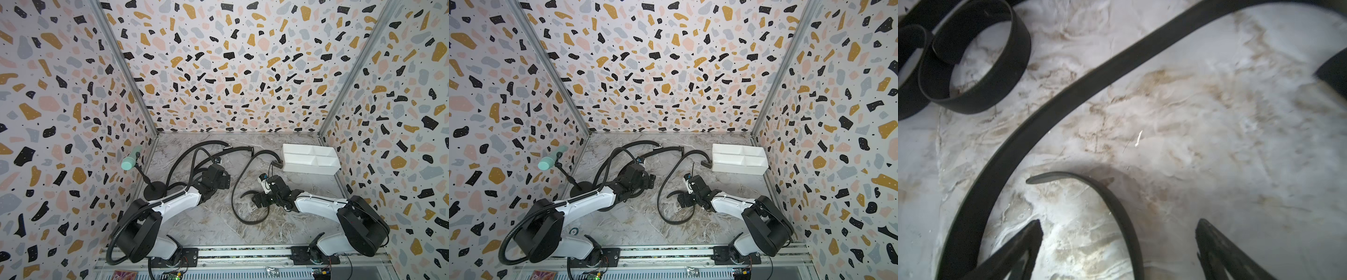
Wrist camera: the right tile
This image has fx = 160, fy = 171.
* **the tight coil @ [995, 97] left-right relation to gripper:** left
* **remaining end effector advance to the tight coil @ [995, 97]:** 15.7 cm
